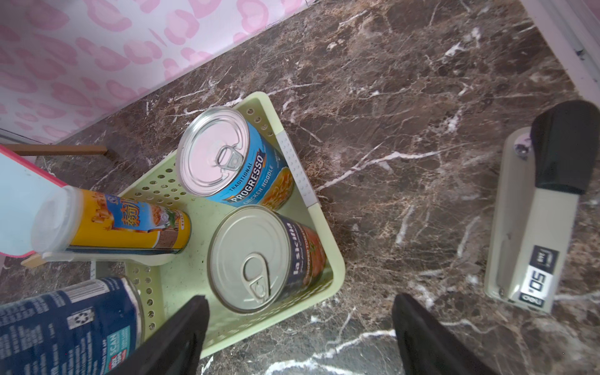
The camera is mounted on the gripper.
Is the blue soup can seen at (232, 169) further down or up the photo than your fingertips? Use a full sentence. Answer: In the photo, the blue soup can seen at (232, 169) appears further up.
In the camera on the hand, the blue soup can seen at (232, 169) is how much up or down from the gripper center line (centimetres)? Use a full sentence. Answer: In the gripper's frame, the blue soup can seen at (232, 169) sits relative to its pointing line, up or down, at 1.7 cm up.
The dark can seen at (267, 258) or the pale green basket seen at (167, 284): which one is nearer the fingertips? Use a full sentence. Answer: Between the dark can seen at (267, 258) and the pale green basket, my fingertips are closest to the dark can.
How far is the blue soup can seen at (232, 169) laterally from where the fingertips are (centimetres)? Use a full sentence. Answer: I need to move sideways to line up with the blue soup can seen at (232, 169), and the move is 6.0 cm left.
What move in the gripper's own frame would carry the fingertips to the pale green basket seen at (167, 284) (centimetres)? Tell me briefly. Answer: It's 20.1 cm left, 17.9 cm down and 16.2 cm forward.
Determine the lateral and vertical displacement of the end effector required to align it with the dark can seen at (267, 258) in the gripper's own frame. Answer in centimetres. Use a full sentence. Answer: It's 2.4 cm left and 2.6 cm down in the gripper's frame.
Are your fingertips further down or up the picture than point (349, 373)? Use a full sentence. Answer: In the picture, the fingertips appear further up.
